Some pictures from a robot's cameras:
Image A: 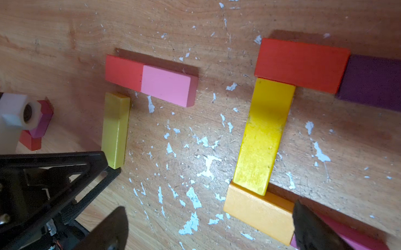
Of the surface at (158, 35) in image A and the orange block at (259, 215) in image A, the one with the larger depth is the surface at (158, 35) in image A.
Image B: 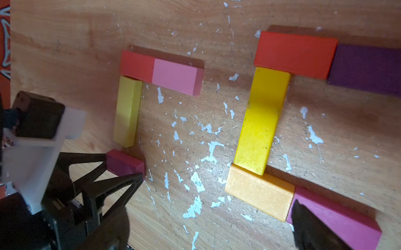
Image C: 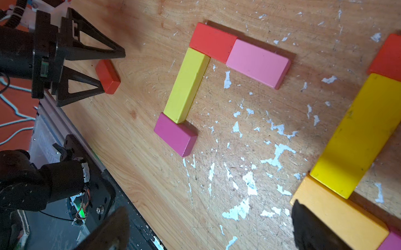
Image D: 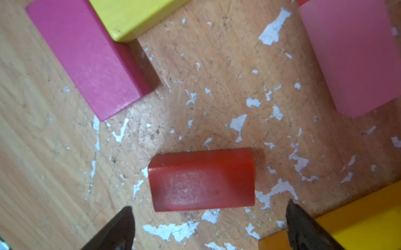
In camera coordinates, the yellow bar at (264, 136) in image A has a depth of 0.15 m.
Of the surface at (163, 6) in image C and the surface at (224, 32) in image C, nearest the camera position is the surface at (224, 32) in image C.
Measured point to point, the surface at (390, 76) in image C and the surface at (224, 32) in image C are 0.15 m apart.
